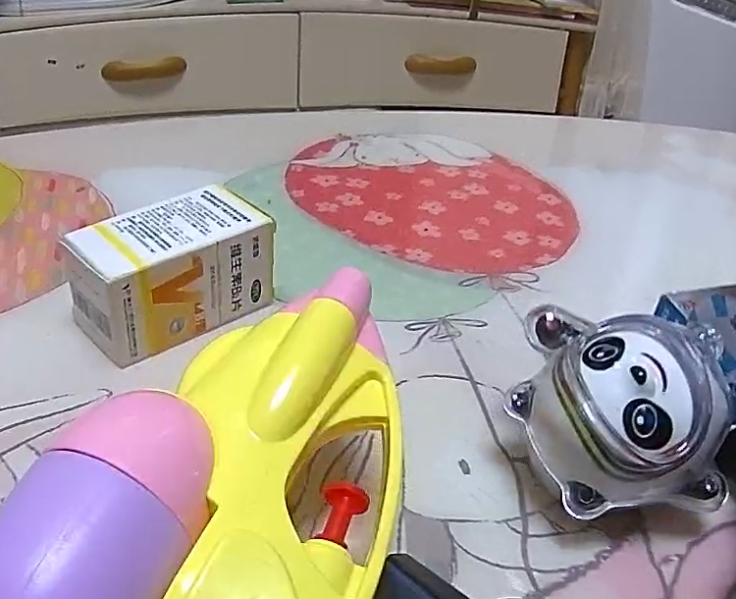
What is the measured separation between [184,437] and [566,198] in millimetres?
256

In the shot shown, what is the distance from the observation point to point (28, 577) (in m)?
0.099

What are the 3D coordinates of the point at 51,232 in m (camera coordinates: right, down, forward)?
(-0.128, -0.030, 0.278)

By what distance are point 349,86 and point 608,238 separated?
3.196 feet

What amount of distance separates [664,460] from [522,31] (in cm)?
119.9

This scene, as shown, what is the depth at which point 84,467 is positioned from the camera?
11.3 centimetres

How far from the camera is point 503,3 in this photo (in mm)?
1214

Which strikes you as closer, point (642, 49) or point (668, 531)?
point (668, 531)

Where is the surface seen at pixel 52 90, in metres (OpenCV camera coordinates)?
(-0.499, -0.358, 1.083)

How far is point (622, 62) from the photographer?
4.178ft

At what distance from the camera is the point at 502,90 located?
127.9 centimetres

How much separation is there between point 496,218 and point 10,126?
1.040m

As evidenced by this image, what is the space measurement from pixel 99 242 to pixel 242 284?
5.1 cm

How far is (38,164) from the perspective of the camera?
0.328 metres

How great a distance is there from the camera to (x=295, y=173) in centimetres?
33.6

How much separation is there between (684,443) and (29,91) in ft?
3.804

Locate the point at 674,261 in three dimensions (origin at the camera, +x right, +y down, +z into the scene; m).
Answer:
(0.137, -0.019, 0.300)

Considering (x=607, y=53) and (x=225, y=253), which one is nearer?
(x=225, y=253)

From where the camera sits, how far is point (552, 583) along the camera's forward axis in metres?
0.180

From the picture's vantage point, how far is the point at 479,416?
0.735ft

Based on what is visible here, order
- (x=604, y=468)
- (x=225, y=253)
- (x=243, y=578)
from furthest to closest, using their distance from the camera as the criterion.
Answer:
(x=225, y=253)
(x=604, y=468)
(x=243, y=578)

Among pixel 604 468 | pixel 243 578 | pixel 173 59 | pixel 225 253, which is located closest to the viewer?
pixel 243 578
